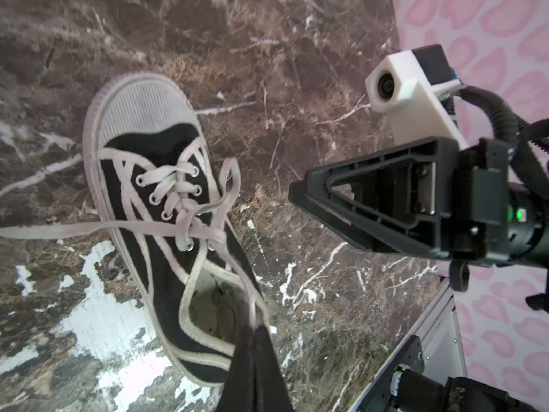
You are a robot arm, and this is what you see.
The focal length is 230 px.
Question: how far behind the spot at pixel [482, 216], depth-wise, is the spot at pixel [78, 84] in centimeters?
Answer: 3.4 cm

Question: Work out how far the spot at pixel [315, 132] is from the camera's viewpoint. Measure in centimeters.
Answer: 34.6 cm

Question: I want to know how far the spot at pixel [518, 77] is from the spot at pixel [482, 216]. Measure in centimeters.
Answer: 53.0 cm

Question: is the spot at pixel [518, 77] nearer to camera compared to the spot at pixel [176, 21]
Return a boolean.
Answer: false

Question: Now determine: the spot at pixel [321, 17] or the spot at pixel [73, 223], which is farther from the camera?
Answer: the spot at pixel [321, 17]

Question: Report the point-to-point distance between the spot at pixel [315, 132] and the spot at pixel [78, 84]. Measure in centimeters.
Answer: 27.6 cm

